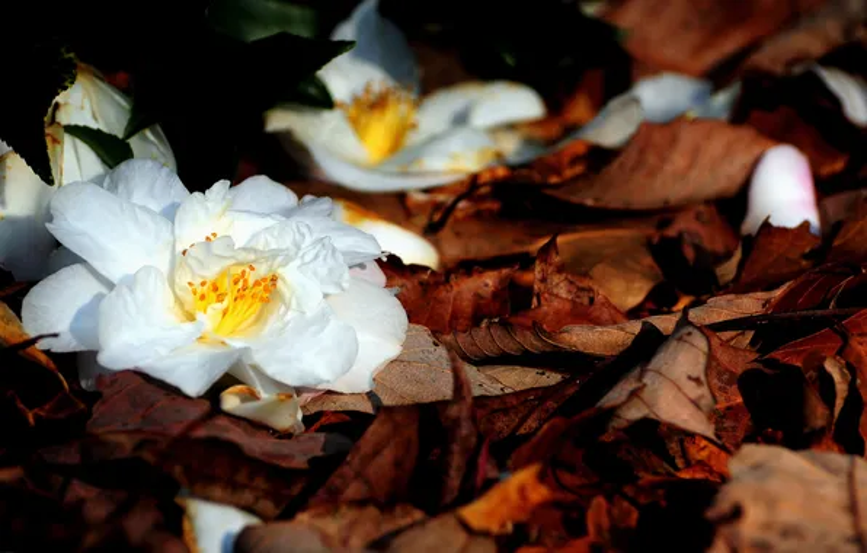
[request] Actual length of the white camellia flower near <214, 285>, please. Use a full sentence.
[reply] The maximum extent of the white camellia flower near <214, 285> is roughly 8.4 centimetres.
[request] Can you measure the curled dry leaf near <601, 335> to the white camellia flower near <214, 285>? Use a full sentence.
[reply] The curled dry leaf near <601, 335> and the white camellia flower near <214, 285> sit about 9.3 centimetres from each other.
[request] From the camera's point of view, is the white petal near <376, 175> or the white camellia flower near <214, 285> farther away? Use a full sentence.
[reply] From the camera's viewpoint, the farther of the white camellia flower near <214, 285> and the white petal near <376, 175> is the white petal.
